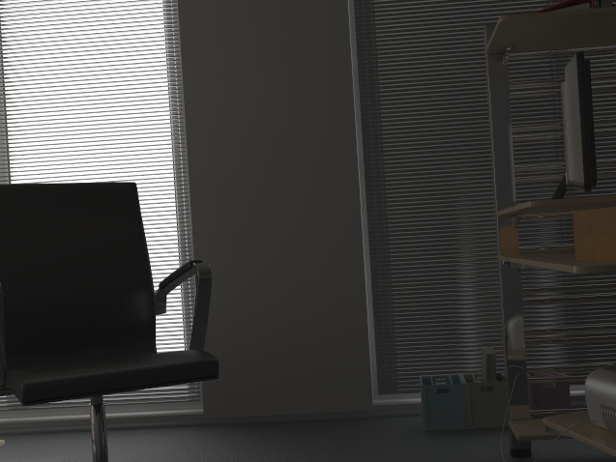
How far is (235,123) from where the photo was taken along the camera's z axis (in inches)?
160

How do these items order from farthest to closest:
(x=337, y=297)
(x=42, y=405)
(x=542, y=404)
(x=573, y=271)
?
(x=42, y=405), (x=337, y=297), (x=542, y=404), (x=573, y=271)

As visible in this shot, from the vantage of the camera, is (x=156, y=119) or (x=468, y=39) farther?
(x=156, y=119)

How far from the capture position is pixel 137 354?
8.55 feet

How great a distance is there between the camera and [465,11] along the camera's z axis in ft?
13.2

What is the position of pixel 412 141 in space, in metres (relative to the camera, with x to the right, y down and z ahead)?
(0.49, -0.42, 4.03)

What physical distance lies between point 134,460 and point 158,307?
104cm

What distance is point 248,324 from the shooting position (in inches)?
159

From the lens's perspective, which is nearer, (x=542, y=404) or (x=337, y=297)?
(x=542, y=404)

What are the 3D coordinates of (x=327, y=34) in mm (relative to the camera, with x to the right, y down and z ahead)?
(91, -917, 4017)

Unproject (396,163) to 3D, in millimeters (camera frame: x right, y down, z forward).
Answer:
(420, -317, 4040)

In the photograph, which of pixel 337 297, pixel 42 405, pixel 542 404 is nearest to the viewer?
pixel 542 404

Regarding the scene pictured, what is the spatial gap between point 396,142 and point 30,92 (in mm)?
1791

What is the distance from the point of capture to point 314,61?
4021 millimetres

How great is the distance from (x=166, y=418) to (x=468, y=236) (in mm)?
1667

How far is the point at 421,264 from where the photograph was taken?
13.2 feet

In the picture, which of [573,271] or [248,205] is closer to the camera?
[573,271]

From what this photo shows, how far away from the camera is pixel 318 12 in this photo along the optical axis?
4020 mm

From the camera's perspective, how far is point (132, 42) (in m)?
4.31

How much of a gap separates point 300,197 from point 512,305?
51.1 inches

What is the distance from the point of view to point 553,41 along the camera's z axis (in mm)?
2926

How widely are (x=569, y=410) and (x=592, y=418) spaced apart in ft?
2.88

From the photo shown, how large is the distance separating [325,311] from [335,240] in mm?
337
